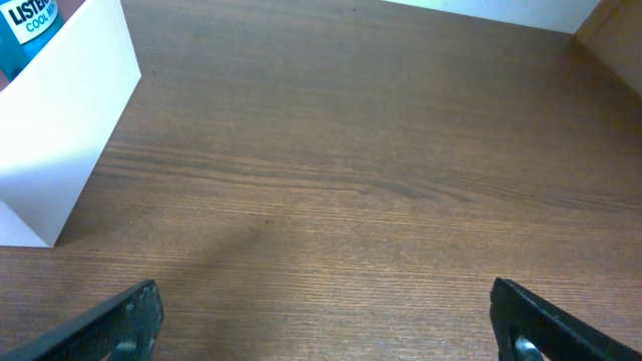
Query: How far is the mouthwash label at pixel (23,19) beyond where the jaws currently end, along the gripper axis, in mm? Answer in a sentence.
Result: The approach depth from the fingertips to the mouthwash label at pixel (23,19) is about 157mm.
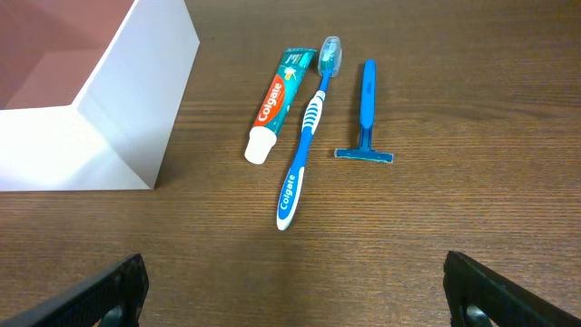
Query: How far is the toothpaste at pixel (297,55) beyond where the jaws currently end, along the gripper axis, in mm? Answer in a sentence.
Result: The approach depth from the fingertips to the toothpaste at pixel (297,55) is about 236mm.
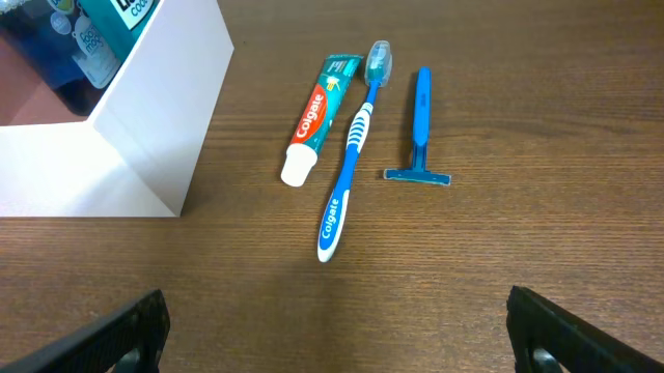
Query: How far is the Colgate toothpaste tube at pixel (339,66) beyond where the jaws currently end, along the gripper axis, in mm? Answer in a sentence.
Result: The approach depth from the fingertips to the Colgate toothpaste tube at pixel (339,66) is about 230mm.
